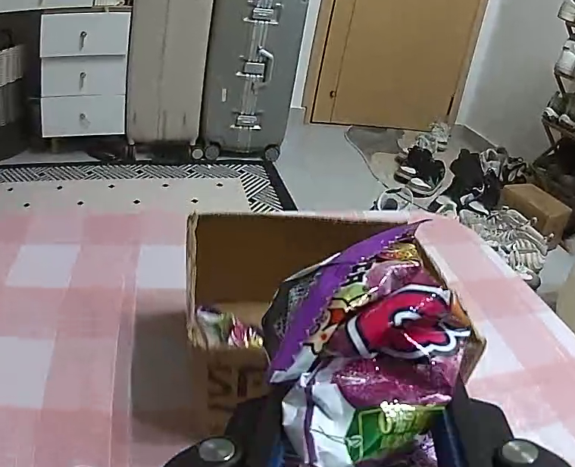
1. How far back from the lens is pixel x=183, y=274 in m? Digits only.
0.63
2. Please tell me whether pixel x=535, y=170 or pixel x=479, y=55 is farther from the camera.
pixel x=479, y=55
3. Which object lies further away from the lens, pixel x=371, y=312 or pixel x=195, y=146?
pixel x=195, y=146
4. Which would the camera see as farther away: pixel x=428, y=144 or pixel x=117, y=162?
pixel x=428, y=144
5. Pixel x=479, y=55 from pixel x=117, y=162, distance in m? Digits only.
2.73
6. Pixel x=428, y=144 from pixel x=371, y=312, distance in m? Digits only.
2.98
